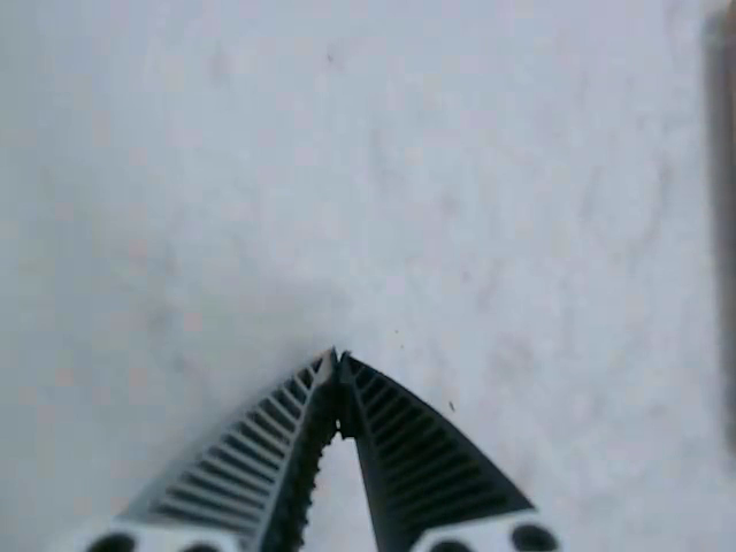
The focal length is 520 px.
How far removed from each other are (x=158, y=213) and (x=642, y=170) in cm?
12.6

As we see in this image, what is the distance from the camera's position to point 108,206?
0.447ft

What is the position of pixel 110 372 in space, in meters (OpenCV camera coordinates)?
(-0.067, 0.025, 0.137)

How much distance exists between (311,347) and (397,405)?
0.037 m

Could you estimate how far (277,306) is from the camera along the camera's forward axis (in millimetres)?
136

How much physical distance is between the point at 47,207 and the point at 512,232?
0.121 meters

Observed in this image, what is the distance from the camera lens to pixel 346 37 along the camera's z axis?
13.5cm

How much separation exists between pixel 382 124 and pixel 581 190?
0.054 meters

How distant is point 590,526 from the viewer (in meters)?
0.136

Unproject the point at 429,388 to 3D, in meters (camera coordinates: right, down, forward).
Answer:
(0.016, 0.029, 0.136)

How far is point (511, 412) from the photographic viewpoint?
136 mm

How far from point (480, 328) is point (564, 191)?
0.136ft

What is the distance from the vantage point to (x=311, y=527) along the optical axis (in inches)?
5.39

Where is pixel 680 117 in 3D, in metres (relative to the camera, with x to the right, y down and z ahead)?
(0.080, -0.041, 0.134)

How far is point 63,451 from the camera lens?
0.452ft

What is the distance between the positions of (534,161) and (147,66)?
0.338 feet

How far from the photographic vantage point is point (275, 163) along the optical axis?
136 mm

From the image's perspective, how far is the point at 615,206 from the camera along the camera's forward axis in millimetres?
134
